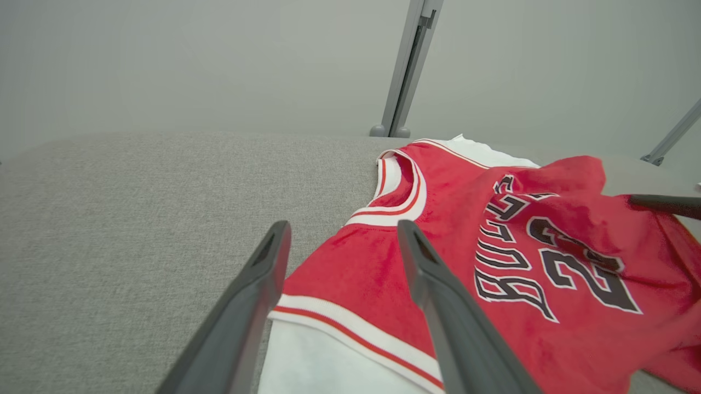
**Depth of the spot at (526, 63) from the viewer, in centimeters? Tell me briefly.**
The distance between the lens and the spot at (526, 63) is 64.1 cm.

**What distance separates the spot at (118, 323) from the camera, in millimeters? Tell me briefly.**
The z-distance from the camera to the spot at (118, 323) is 148 mm.

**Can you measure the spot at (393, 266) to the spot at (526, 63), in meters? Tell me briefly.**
The distance from the spot at (393, 266) to the spot at (526, 63) is 0.722 m.

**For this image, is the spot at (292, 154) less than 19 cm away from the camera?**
No.

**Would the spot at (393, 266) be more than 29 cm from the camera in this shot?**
No.

